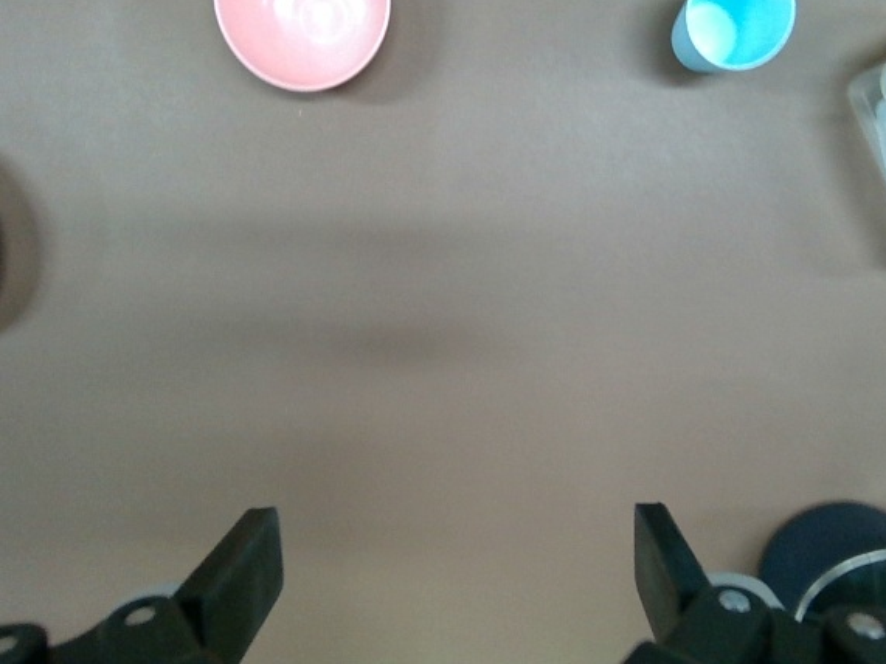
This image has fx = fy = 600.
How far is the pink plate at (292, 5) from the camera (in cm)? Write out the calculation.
Actual span ≈ 13.3 cm
Edges: (214, 5), (390, 5)
Span in the image = 390 - 214 = 176 px
Depth = focal length × actual span / span in the image = 600 × 13.3 / 176 = 45.3 cm
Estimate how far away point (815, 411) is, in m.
0.56
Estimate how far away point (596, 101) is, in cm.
51.0
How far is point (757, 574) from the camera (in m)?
0.59
